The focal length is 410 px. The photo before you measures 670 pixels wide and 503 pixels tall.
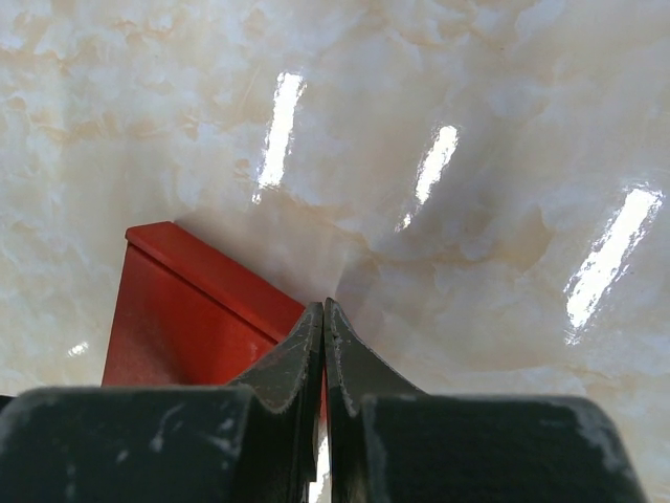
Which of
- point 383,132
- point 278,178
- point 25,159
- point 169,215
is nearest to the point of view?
point 383,132

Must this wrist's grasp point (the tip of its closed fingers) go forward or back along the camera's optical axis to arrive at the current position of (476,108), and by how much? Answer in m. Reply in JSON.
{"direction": "back", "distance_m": 0.024}

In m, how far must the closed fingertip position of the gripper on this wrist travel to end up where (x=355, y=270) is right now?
0.02

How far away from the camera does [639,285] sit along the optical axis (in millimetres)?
121

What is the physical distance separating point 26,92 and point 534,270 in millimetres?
243

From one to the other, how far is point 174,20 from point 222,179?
0.06 m

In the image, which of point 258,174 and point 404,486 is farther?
point 258,174

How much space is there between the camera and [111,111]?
0.18m

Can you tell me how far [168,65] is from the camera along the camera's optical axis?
16.4 centimetres

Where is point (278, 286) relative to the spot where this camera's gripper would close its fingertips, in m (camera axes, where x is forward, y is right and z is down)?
(0.024, -0.020, -0.007)

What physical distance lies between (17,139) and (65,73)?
5.5 centimetres

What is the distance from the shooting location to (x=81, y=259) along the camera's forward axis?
0.22 meters

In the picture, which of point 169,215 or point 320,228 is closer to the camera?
point 320,228

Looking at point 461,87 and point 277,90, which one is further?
point 277,90

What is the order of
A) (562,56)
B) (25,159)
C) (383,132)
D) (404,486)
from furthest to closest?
(25,159) > (383,132) > (562,56) > (404,486)

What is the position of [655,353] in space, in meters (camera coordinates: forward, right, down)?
(0.124, 0.098, 0.030)

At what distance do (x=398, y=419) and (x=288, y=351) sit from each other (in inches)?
2.65

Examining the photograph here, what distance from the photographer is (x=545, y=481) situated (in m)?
0.03

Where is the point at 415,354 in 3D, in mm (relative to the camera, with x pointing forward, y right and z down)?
(156, 31, 38)

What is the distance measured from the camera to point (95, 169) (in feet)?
0.64

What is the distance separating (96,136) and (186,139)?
54 millimetres

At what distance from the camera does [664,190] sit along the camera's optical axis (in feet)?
0.37

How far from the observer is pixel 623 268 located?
4.78 inches

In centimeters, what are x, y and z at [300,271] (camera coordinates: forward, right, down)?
(16.6, -1.4, 0.7)

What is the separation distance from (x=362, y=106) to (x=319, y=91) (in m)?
0.02

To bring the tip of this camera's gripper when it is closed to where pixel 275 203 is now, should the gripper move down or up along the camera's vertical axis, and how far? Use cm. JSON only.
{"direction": "up", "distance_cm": 4.0}

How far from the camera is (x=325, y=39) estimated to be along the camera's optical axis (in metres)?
0.14
